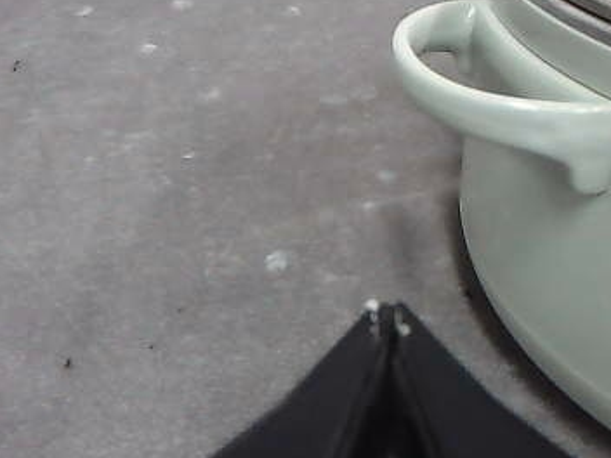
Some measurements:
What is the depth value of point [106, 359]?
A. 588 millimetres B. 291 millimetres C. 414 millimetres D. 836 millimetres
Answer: B
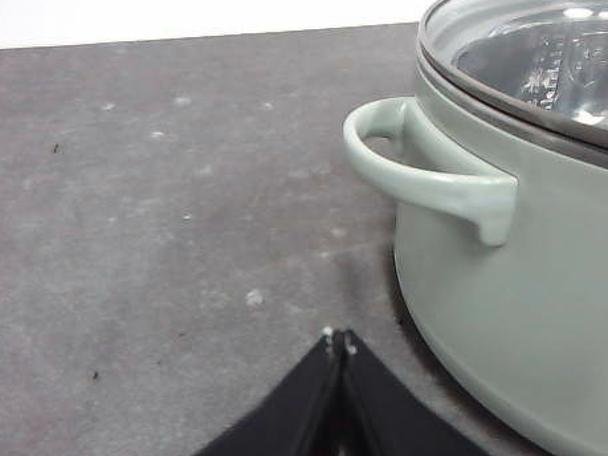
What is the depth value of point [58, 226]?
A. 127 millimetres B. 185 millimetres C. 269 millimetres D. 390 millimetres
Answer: D
